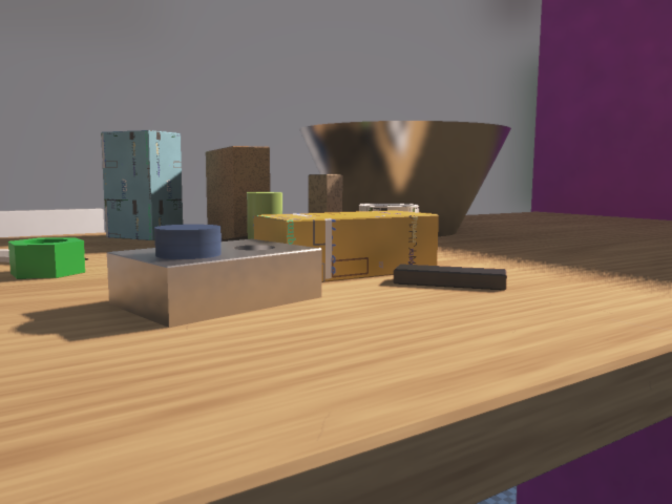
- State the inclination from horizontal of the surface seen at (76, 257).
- 90°
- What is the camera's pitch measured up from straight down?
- 82°
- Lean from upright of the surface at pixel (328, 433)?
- 90°
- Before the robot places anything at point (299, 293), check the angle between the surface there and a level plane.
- 90°
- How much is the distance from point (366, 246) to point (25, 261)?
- 20.2 centimetres
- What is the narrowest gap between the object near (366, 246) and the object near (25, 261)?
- 10.7 centimetres
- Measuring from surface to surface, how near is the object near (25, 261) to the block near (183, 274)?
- 8.8 centimetres
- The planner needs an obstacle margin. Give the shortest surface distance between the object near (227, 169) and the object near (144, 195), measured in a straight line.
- 3.0 centimetres
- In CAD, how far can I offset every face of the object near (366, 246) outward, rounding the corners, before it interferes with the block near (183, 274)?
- 0.6 centimetres
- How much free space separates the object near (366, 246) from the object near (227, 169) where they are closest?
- 13.2 centimetres
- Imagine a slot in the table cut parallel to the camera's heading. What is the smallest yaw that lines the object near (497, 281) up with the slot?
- 74°
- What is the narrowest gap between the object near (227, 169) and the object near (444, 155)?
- 6.2 centimetres
